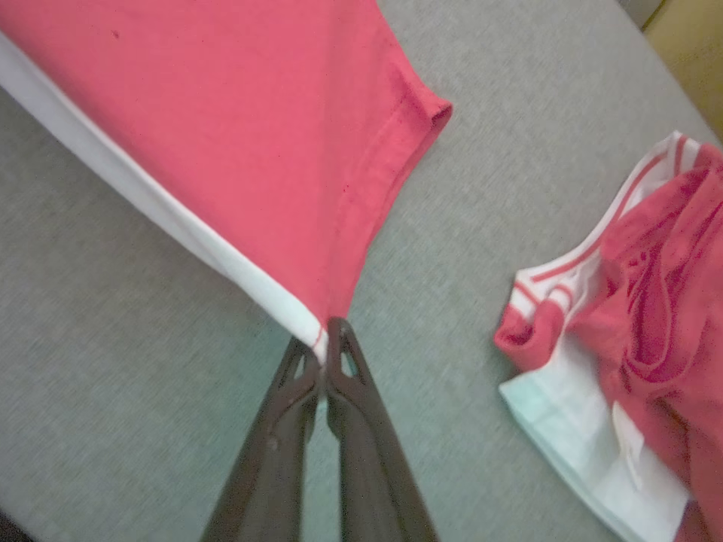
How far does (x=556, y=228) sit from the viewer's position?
8.09 inches

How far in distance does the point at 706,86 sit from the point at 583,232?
325mm

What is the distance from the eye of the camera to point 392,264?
0.167 metres

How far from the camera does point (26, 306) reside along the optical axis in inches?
4.75

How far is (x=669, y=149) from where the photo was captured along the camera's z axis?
22.0 centimetres

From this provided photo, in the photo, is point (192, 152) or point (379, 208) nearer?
point (192, 152)

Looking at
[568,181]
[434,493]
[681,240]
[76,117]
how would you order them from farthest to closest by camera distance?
[568,181]
[681,240]
[434,493]
[76,117]

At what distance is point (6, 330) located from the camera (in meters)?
0.118

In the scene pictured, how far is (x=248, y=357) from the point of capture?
0.141 metres

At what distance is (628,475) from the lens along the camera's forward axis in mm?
178

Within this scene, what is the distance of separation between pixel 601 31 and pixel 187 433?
0.341m

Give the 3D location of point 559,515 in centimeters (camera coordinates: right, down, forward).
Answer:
(9.6, 11.8, 17.9)

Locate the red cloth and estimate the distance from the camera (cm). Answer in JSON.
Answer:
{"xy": [249, 114], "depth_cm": 14.2}

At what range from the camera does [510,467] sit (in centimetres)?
17.3

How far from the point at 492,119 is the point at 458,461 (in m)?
0.168

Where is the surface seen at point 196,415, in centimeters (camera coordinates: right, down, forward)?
(-6.3, 5.6, 13.3)

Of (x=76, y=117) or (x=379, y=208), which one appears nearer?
(x=76, y=117)

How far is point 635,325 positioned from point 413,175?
125mm
